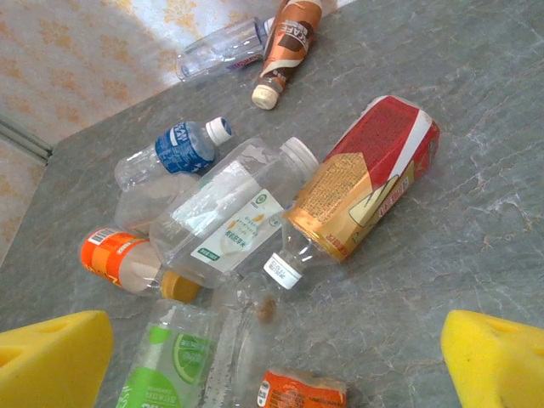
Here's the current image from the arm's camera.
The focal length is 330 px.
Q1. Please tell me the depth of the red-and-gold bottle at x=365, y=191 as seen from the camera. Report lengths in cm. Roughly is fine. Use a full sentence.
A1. The red-and-gold bottle at x=365, y=191 sits 26 centimetres from the camera.

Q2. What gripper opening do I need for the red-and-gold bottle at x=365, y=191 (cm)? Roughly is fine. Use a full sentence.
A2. The red-and-gold bottle at x=365, y=191 measures 7 centimetres across.

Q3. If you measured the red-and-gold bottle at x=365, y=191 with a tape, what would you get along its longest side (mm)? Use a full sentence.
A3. The longest visible dimension of the red-and-gold bottle at x=365, y=191 is 181 millimetres.

